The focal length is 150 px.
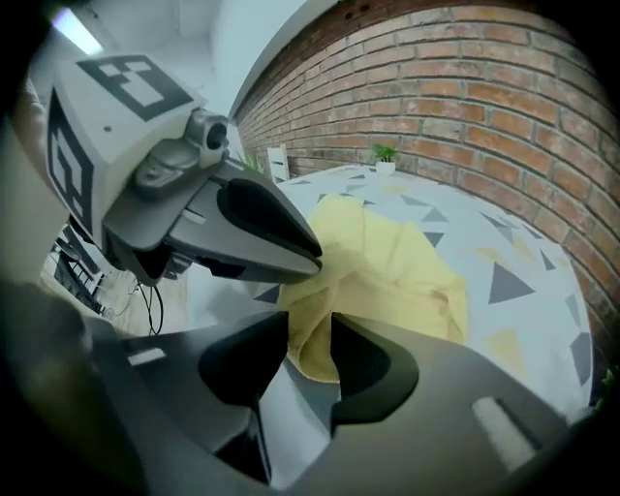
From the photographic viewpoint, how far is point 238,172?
3.95 inches

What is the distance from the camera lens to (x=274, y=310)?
0.423 ft

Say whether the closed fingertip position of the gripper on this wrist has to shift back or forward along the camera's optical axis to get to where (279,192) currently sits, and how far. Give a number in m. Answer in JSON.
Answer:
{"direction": "forward", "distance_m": 0.020}

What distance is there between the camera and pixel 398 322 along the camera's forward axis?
10.4cm

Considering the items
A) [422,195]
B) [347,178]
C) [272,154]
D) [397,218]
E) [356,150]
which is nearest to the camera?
[397,218]

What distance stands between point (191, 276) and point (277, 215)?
16.7 centimetres

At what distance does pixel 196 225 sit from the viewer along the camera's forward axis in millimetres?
62

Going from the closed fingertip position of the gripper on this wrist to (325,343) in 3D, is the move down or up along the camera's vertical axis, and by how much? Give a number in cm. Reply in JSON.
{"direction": "down", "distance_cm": 2.6}

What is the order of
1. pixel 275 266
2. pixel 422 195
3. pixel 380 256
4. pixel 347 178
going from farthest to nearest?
1. pixel 347 178
2. pixel 422 195
3. pixel 380 256
4. pixel 275 266

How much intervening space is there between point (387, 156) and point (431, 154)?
13.3cm

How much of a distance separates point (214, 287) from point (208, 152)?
146 mm

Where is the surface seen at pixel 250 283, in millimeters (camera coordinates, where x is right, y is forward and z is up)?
(-69, 152, -45)

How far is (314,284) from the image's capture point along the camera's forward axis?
0.130 m

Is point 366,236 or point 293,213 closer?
point 293,213

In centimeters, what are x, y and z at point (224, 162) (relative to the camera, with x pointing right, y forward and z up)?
(-6.7, 9.3, 6.2)

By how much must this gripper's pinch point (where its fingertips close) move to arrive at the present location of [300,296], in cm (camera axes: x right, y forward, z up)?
(-0.3, 1.7, 0.5)

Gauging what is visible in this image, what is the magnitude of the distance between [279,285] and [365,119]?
0.598 metres

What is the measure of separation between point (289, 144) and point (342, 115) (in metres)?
0.528

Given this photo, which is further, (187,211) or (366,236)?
(366,236)

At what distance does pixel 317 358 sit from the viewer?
95 millimetres

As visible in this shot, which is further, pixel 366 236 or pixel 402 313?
pixel 366 236

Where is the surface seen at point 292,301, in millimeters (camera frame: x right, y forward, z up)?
(-18, 122, -52)

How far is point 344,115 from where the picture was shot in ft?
1.534

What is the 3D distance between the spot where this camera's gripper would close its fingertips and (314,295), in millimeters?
19

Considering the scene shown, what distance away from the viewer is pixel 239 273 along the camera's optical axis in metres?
0.082

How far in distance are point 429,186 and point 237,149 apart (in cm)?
259.8

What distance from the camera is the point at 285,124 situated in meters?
0.805
